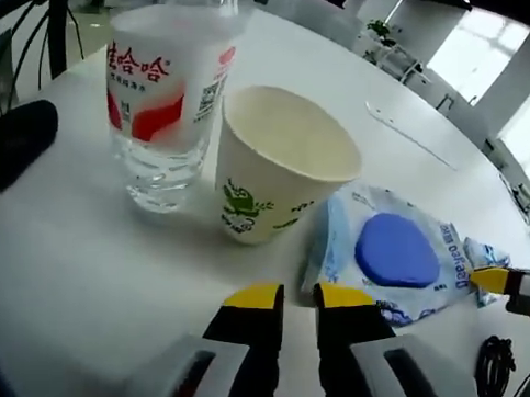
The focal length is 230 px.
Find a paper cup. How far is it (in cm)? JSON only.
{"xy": [282, 171], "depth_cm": 8.8}
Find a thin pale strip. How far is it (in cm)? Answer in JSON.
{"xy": [414, 129], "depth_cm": 49.5}
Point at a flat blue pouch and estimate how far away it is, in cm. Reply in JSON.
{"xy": [398, 256], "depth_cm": 18.5}
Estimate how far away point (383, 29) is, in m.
2.883
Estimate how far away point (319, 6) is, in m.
0.800
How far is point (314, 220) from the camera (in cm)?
18.6
